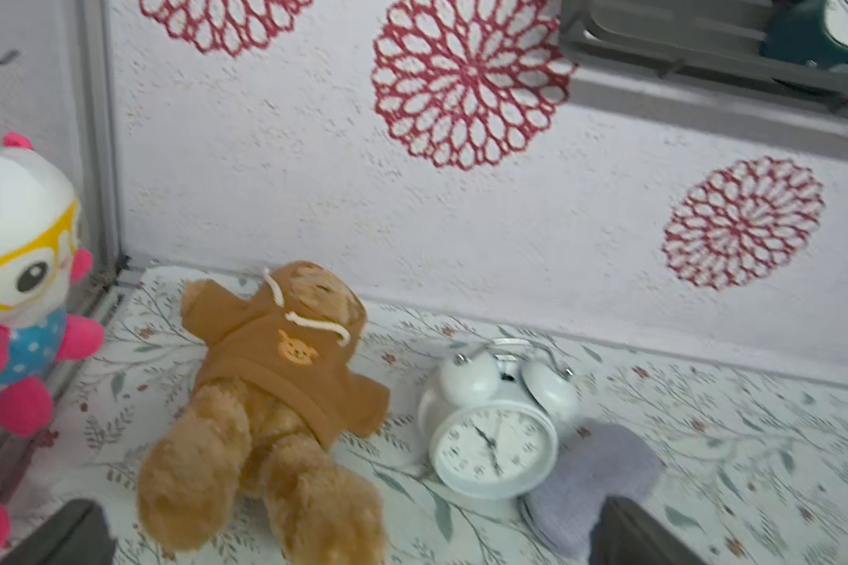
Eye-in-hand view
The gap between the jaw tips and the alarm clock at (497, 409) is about thirty-three centimetres.
